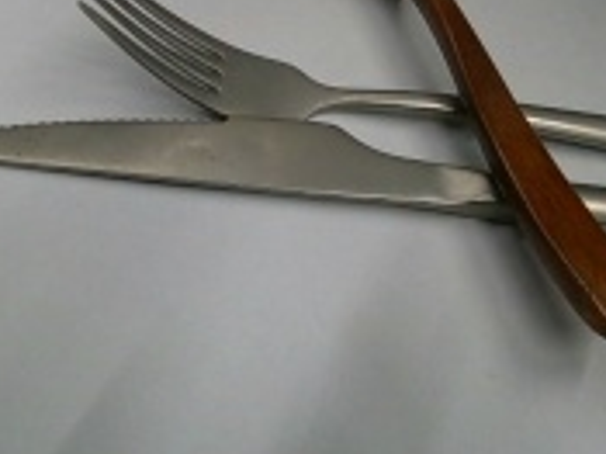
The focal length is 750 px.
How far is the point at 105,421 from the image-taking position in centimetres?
13.4

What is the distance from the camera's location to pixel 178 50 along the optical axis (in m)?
0.175

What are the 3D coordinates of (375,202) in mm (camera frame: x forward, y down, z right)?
(171, -6, 15)

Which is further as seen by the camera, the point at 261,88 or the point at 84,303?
the point at 261,88

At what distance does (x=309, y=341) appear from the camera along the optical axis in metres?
0.151

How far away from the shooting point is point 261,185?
0.166 m

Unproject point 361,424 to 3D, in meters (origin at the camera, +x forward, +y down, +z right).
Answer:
(0.145, 0.036, 0.010)

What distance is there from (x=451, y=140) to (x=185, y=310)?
0.263ft

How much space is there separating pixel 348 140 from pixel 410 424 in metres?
0.064

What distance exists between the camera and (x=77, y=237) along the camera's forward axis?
0.152m

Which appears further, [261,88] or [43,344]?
[261,88]

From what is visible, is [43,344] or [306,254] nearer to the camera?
[43,344]

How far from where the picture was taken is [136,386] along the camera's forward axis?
0.138 m

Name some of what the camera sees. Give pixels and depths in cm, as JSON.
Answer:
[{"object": "knife", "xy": [212, 157], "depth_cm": 16.7}, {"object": "wooden spoon", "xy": [455, 32], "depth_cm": 18.7}, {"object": "fork", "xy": [334, 91], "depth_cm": 18.6}]

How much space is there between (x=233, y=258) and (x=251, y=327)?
0.016m

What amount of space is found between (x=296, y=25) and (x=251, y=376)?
100 millimetres

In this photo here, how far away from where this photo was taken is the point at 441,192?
0.173 m

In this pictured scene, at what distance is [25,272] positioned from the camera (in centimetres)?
14.5
